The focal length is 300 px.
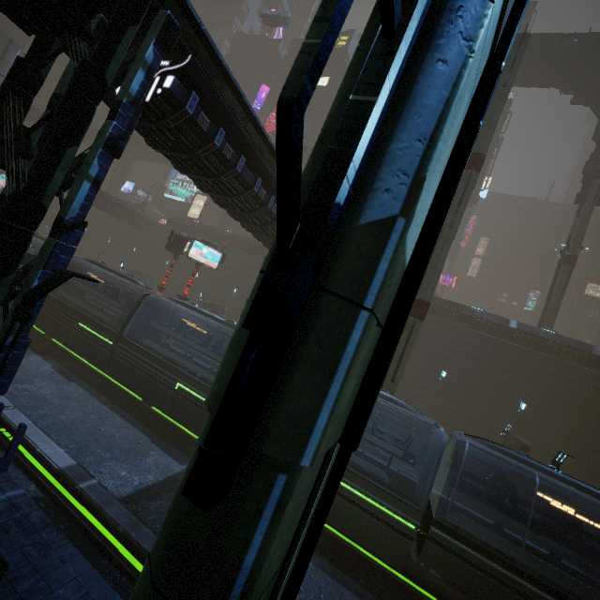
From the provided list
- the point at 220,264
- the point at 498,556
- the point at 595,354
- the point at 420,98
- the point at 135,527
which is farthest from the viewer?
the point at 220,264

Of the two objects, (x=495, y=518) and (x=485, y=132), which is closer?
(x=495, y=518)

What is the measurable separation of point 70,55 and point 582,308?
85359 mm

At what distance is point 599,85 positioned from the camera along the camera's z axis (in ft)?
100

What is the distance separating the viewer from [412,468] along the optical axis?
2175 centimetres

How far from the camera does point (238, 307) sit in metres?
35.1

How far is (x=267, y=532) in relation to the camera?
5.17 feet

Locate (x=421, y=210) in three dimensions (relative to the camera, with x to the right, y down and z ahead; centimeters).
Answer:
(82, -61, 203)

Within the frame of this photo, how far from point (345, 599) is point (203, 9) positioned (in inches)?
4197

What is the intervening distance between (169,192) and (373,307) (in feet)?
213

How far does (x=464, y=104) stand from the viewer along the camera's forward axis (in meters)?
2.18

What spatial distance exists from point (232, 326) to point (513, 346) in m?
23.9

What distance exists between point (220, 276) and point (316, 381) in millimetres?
37022

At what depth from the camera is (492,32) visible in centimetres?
223

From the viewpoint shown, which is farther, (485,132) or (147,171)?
(147,171)

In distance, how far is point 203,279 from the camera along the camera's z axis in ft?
124

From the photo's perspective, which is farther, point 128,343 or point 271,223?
point 128,343

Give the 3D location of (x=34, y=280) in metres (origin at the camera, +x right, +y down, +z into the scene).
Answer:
(-5.80, -0.42, 6.54)

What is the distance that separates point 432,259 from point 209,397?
55.9 ft

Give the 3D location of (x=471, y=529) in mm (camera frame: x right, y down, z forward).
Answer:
(5547, 7432, 9727)

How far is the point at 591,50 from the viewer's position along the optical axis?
93.8 ft

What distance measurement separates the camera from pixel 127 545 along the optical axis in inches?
303

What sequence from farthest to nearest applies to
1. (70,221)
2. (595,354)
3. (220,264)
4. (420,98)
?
1. (220,264)
2. (595,354)
3. (70,221)
4. (420,98)
